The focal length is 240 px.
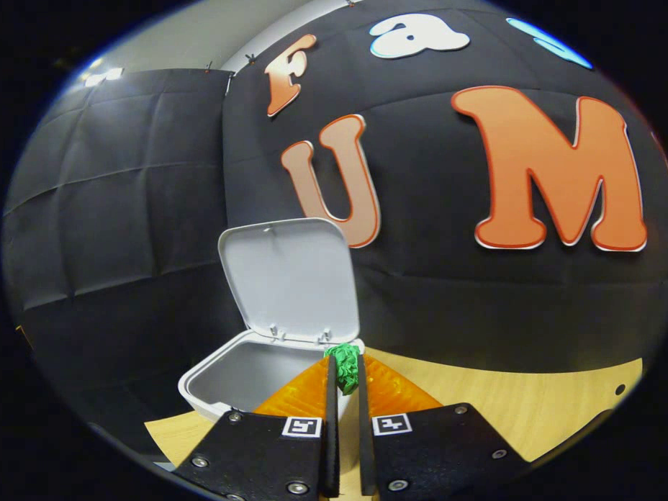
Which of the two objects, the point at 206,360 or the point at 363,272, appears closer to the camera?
the point at 206,360

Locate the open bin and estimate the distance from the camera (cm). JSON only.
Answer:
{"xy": [214, 381], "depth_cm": 24.4}

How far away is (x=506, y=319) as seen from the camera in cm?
32.7

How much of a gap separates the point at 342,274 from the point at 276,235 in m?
0.10

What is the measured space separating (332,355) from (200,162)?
0.86 meters

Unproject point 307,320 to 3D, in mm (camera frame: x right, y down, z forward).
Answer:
(-38, 116, 321)

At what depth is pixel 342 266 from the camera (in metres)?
0.28

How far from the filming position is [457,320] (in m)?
0.40

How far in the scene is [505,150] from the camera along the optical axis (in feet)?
0.83

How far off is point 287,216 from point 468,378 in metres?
0.68

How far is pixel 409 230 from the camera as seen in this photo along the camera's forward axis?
1.349 feet

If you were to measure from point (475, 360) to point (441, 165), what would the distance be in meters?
0.47

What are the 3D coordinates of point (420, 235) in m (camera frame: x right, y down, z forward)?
(0.156, -0.031, 0.400)

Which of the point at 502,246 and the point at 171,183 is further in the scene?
the point at 171,183

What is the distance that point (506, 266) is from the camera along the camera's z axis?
0.31 meters

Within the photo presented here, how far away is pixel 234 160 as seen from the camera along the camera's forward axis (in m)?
0.73

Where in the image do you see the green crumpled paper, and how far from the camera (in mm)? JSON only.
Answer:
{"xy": [345, 363], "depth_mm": 129}

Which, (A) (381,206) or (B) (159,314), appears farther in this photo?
(B) (159,314)

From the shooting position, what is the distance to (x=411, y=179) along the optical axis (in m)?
0.38
